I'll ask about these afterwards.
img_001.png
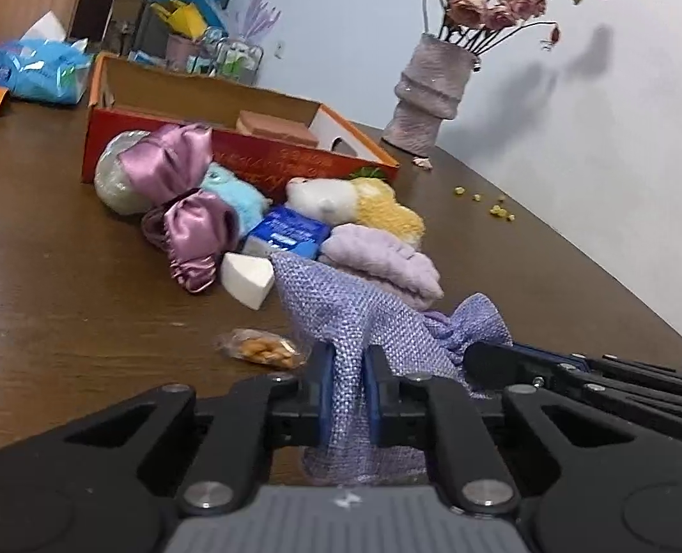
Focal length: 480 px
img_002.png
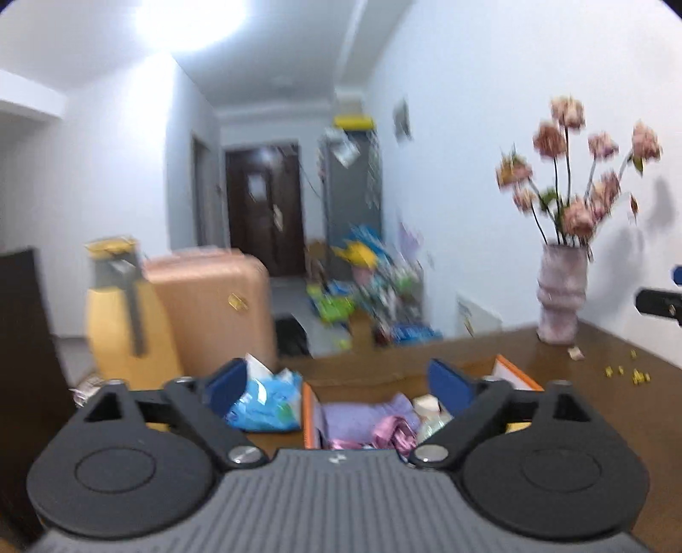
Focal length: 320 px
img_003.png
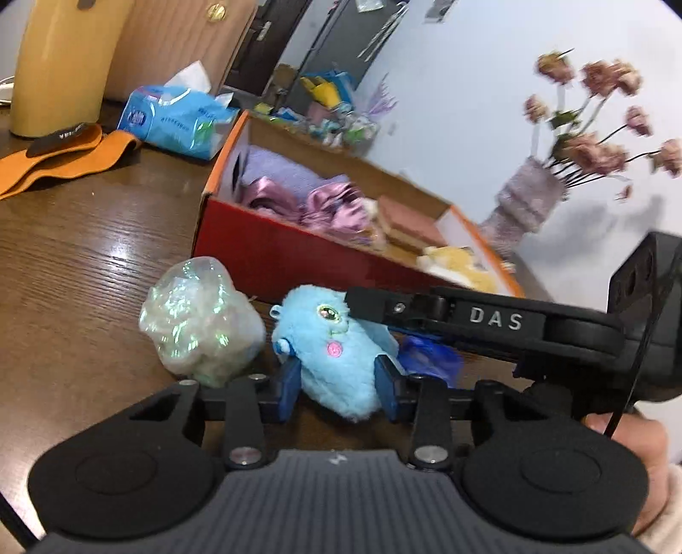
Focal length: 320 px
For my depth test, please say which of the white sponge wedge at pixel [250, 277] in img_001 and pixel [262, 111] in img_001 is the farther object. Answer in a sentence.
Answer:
Checking the white sponge wedge at pixel [250, 277] in img_001 against pixel [262, 111] in img_001, the farther from the camera turns out to be pixel [262, 111] in img_001.
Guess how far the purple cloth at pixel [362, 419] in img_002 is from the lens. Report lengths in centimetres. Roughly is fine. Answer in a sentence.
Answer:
From where the picture was taken, the purple cloth at pixel [362, 419] in img_002 is about 42 centimetres away.
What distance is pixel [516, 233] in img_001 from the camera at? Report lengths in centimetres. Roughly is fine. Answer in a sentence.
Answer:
Along the camera's viewing axis, pixel [516, 233] in img_001 is 75 centimetres out.
